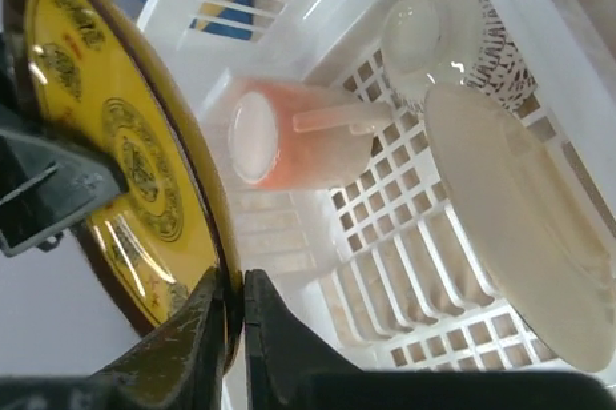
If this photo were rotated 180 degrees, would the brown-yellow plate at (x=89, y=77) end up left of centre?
no
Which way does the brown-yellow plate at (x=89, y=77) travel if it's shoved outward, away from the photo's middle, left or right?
left
